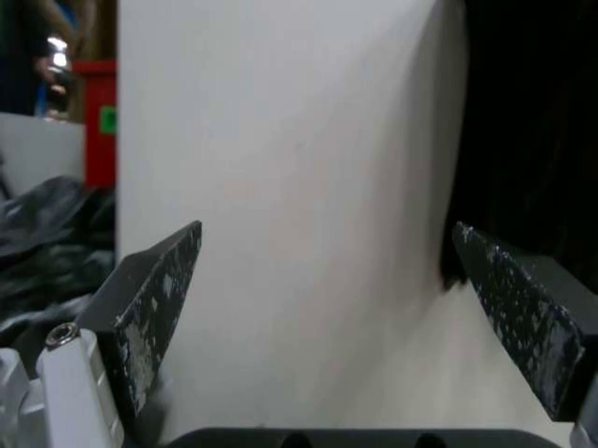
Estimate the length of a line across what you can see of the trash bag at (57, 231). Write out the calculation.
True span ≈ 22.8 cm
Opposite edges: (57, 177), (57, 320)
Span in pixels = 320 - 177 = 143 px
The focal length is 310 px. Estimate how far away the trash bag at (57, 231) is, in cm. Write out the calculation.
Depth = focal length * true span / span in pixels = 310 * 22.8 / 143 = 49.4 cm
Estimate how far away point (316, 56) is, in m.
0.42
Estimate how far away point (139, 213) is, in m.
0.47
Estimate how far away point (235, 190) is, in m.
0.46
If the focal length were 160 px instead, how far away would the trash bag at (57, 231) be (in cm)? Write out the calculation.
Depth = focal length * true span / span in pixels = 160 * 22.8 / 143 = 25.5 cm
